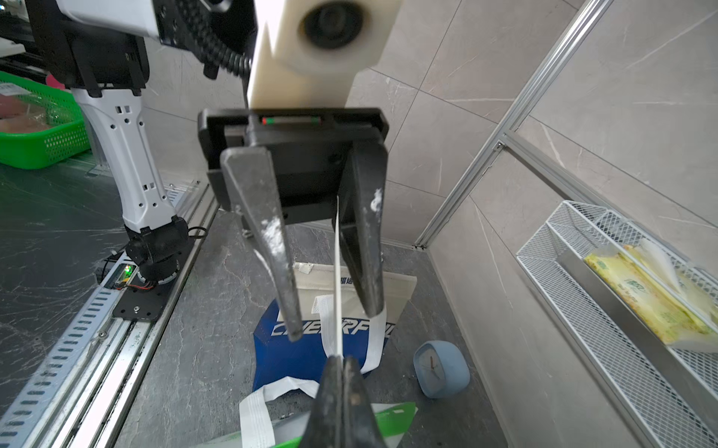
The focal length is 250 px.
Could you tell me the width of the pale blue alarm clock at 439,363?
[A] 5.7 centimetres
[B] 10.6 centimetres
[B]
